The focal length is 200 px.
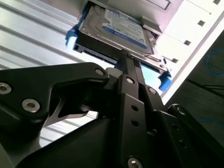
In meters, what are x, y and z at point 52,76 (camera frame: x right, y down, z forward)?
(-0.027, -0.004, 0.094)

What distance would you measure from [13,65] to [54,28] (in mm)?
118

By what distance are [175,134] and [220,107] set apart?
63.10 inches

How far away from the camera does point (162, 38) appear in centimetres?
35.8

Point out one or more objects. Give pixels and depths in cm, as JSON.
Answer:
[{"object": "disk", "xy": [114, 29], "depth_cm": 23.8}]

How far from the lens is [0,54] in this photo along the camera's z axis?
38.4 centimetres

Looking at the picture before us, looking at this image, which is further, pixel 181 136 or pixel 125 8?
pixel 125 8

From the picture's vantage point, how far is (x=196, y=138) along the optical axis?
104 millimetres

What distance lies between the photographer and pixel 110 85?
0.387 ft

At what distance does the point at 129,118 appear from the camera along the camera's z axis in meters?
0.087

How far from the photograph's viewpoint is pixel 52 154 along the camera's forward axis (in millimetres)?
64

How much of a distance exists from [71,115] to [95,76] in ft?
0.080

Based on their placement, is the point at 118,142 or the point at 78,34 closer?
the point at 118,142

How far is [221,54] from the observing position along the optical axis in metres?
1.279

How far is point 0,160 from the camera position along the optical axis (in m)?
0.070

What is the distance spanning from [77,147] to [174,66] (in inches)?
13.71

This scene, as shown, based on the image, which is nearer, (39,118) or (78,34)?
(39,118)

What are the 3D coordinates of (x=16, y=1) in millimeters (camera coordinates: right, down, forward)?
(-158, -136, 330)
